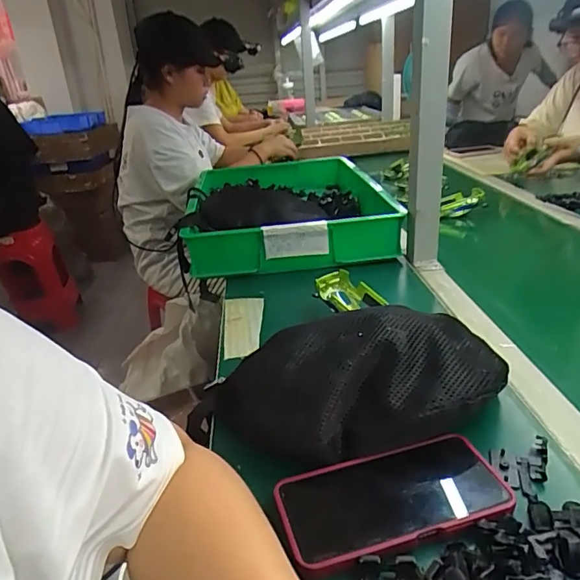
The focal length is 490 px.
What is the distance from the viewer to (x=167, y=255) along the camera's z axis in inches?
55.54

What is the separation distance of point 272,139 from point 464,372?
1.016m

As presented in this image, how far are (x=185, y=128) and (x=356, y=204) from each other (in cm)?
59.1

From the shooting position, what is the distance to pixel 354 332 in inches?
16.98

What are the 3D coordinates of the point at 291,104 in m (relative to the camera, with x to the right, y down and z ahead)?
(0.009, -1.051, 2.788)

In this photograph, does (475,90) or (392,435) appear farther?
(475,90)

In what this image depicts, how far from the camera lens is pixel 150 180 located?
127.9cm

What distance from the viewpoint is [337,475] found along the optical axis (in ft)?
1.326

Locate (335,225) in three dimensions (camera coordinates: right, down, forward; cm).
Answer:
(7.0, -10.0, 75.8)

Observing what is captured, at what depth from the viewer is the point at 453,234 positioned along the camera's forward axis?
1.042m

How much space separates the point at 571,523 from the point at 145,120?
1.161 metres

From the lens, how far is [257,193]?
1.040m

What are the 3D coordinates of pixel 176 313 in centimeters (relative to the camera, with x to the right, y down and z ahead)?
(-31.6, 6.4, 136.4)

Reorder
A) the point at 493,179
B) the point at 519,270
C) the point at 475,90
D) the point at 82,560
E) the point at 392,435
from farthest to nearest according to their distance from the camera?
the point at 475,90 > the point at 493,179 > the point at 519,270 > the point at 392,435 > the point at 82,560

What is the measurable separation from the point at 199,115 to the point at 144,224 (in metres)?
0.555

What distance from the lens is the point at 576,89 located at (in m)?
1.224

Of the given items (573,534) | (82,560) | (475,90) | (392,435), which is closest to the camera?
(82,560)

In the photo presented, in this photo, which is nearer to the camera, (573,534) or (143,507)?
(143,507)

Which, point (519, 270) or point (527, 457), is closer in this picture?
point (527, 457)

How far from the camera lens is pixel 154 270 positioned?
143.2cm

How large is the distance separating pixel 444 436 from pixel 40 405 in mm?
311

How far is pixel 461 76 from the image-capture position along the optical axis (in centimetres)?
204.4

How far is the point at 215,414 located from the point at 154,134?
35.49 inches
